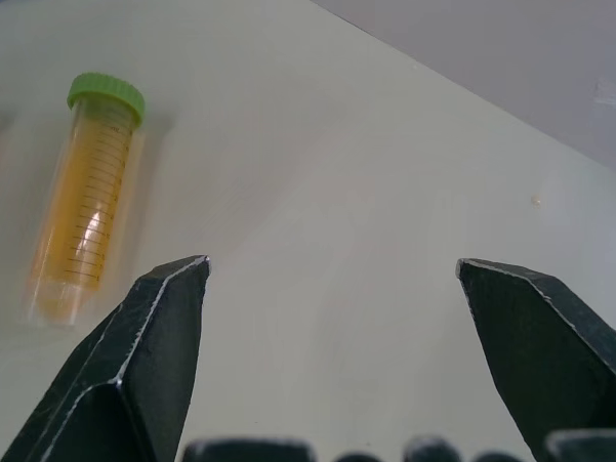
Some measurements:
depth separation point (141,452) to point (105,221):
0.13 m
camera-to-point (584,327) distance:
0.06 m
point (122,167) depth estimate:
0.20 m
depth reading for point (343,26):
0.28 m
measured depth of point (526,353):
0.07 m
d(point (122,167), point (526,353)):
0.19 m
